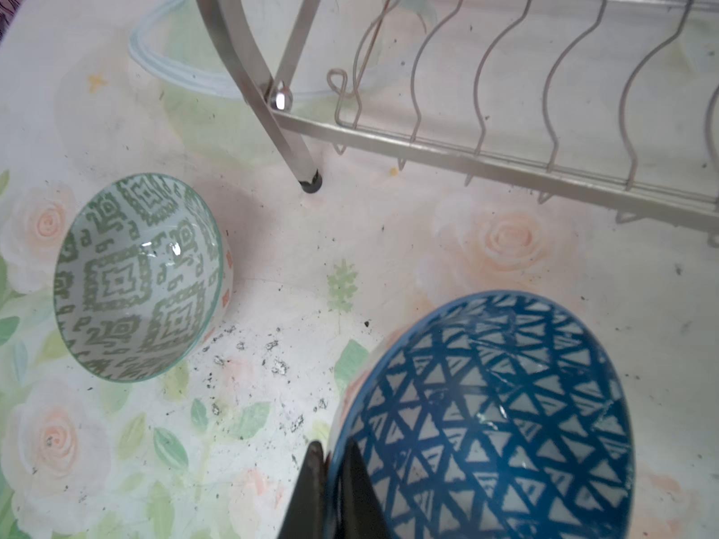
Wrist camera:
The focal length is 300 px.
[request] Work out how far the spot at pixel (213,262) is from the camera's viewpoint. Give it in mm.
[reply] 210 mm
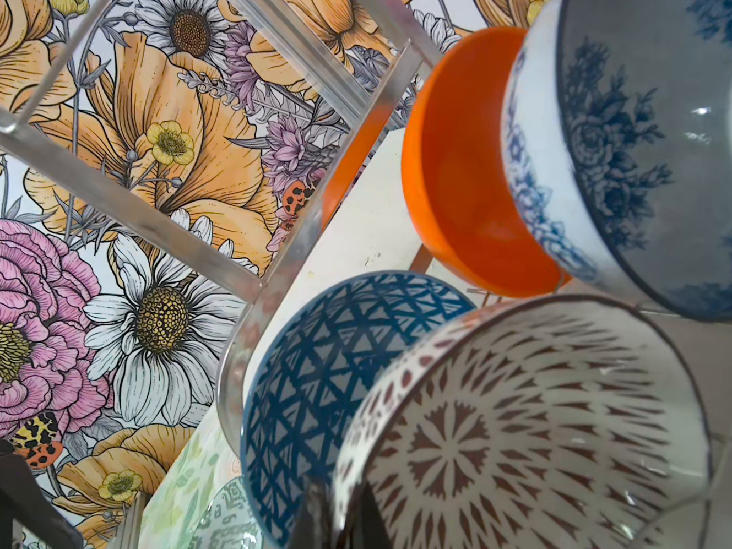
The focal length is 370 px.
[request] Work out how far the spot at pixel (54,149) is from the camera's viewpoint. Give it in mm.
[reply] 130 mm
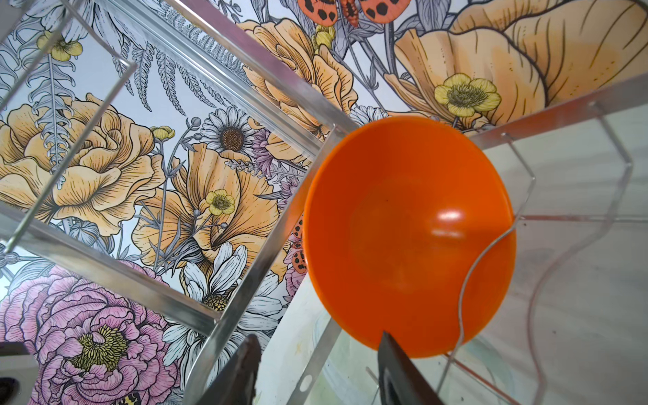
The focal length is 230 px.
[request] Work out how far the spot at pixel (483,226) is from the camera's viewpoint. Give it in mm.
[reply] 128 mm
